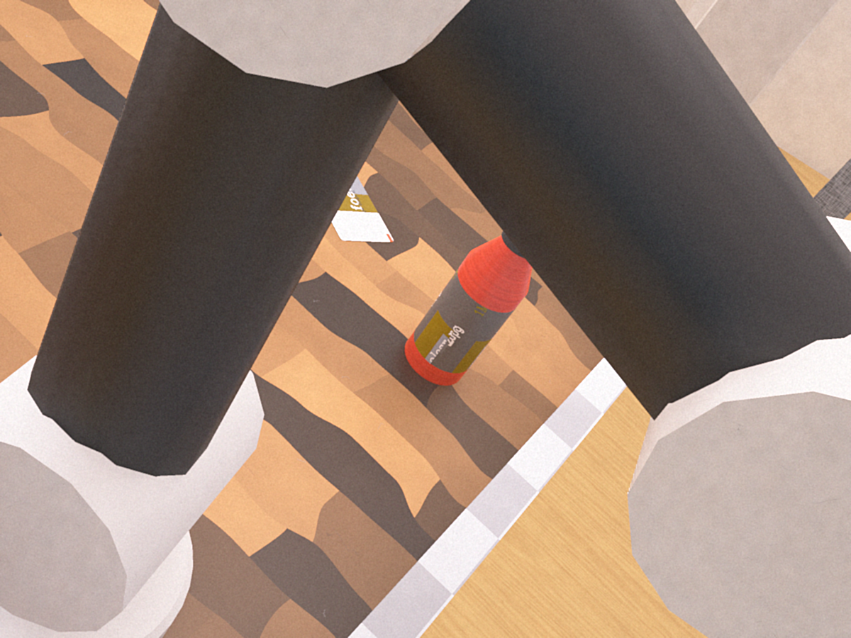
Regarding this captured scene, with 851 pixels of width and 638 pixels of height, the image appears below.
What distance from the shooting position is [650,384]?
0.30 m

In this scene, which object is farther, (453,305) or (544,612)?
(544,612)

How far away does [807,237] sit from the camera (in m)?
0.28

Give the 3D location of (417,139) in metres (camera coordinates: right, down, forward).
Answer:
(-0.008, -0.177, 0.998)

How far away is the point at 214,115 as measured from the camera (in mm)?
295

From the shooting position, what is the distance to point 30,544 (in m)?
0.41

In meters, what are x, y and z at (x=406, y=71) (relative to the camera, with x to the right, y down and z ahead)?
(-0.005, -0.067, 0.274)

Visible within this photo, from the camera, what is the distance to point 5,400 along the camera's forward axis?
0.40 meters

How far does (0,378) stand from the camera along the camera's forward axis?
0.58m

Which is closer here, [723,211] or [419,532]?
[723,211]

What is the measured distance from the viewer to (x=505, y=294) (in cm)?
70.5

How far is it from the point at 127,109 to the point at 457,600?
4.836 ft

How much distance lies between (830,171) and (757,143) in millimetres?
4018

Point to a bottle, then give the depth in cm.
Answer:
[469,311], 71.7 cm

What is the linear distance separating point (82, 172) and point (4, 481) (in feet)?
1.28

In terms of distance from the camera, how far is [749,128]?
0.28 meters

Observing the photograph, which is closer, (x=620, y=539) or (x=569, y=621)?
(x=569, y=621)

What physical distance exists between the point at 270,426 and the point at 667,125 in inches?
17.33
